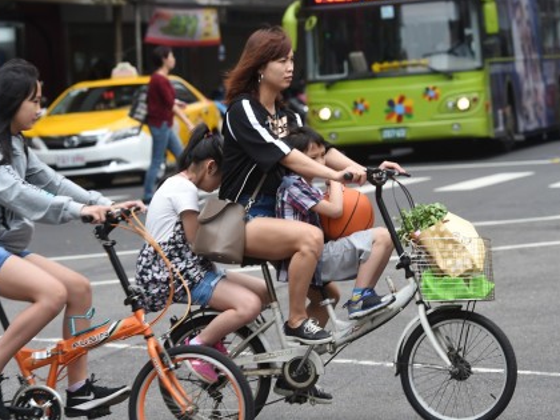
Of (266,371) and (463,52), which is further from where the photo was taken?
(463,52)

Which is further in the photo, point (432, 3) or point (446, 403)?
point (432, 3)

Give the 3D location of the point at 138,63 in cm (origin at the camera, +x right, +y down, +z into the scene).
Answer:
(-278, -288, 3365)

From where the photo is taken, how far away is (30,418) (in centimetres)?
677

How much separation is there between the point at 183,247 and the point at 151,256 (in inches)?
7.1

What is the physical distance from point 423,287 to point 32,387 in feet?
5.57

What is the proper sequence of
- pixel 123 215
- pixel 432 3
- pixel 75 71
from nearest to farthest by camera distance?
pixel 123 215
pixel 432 3
pixel 75 71

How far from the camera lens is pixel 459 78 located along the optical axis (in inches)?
991

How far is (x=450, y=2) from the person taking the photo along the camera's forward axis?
25091mm

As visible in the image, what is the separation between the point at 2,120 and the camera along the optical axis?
6842mm

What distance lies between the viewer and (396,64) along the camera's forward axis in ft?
83.4

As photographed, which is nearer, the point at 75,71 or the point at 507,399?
the point at 507,399

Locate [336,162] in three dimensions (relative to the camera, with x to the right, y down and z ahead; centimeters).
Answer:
(26, -22, 774)

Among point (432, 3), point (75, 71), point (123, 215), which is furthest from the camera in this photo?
point (75, 71)

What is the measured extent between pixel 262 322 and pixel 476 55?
1814cm

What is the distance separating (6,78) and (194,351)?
1.32 metres

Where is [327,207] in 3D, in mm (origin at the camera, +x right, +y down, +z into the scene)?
(205, -12, 7432)

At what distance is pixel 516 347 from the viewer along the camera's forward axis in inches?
375

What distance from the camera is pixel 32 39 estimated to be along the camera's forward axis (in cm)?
3451

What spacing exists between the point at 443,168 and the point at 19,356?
1848 centimetres

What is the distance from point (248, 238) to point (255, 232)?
4cm

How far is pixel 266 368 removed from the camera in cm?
735

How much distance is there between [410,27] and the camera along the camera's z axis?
25.2 metres
